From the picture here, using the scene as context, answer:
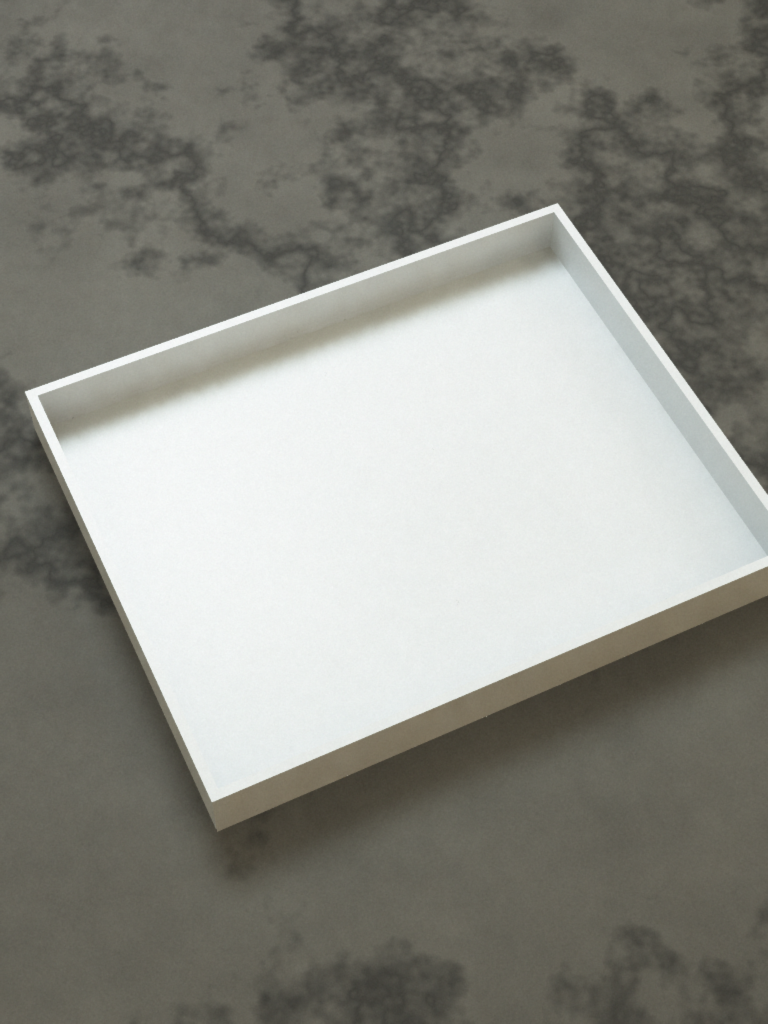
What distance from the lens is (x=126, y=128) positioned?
2.487 feet

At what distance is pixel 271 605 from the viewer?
24.50 inches

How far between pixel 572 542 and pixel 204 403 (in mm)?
150

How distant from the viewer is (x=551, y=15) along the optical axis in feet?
2.623

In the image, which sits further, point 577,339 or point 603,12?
point 603,12

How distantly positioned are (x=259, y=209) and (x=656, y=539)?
8.79 inches

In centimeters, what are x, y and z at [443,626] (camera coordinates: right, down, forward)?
(2.1, 4.0, 61.8)

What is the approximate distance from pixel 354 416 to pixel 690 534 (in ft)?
0.438

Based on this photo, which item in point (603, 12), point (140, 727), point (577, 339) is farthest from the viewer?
point (603, 12)

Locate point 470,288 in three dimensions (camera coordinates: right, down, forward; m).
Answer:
(0.035, -0.089, 0.705)

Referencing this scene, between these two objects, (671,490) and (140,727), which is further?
(671,490)

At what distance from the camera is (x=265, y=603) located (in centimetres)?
62.3

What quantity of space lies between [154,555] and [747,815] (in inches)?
8.88

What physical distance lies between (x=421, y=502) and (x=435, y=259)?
0.105 m

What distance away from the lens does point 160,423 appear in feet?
2.187

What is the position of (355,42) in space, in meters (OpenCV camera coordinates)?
(-0.013, -0.210, 0.789)

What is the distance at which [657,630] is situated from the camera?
2.001 ft

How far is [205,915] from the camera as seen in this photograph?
1.843 feet

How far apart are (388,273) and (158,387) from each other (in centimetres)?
9.9

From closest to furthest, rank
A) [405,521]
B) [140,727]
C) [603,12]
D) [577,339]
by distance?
[140,727]
[405,521]
[577,339]
[603,12]

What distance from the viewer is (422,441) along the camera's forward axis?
663 mm

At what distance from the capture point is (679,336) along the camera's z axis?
2.282 feet
